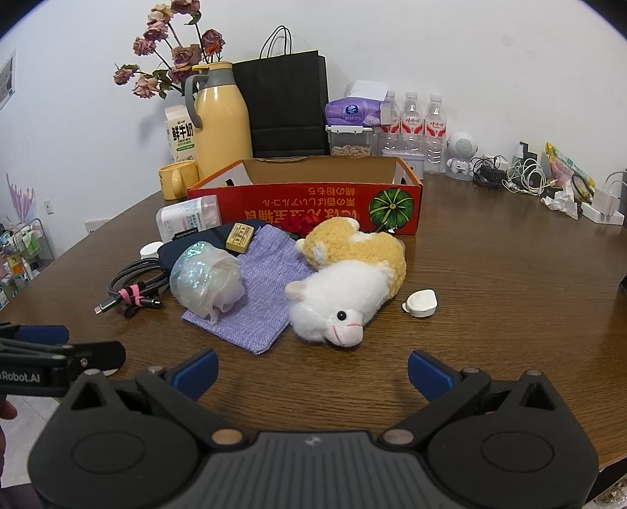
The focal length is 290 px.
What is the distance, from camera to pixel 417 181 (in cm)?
35.8

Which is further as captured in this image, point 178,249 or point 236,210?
point 236,210

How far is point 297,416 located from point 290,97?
70.7 centimetres

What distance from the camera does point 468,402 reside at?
2.68 inches

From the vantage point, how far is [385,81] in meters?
0.638

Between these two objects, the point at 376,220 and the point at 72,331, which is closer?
the point at 72,331

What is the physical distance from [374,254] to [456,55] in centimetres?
75.5

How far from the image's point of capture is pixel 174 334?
240 mm

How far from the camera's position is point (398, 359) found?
0.681 feet

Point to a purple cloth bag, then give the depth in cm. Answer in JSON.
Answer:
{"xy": [263, 294], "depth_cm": 27.7}

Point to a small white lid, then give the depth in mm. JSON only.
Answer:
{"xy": [421, 302], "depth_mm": 240}

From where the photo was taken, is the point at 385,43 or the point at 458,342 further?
the point at 385,43

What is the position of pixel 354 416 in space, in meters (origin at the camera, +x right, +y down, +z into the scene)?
(0.025, 0.085, 0.170)

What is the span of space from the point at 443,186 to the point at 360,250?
498 mm

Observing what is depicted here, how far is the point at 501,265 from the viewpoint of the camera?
12.26 inches

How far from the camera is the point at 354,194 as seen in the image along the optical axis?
35.8cm

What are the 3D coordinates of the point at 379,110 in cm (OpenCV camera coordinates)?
(14.6, -38.7, 56.1)

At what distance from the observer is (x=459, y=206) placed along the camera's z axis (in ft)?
1.602

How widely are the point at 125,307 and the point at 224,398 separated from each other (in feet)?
0.590

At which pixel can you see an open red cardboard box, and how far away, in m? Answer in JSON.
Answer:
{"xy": [314, 200], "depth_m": 0.369}
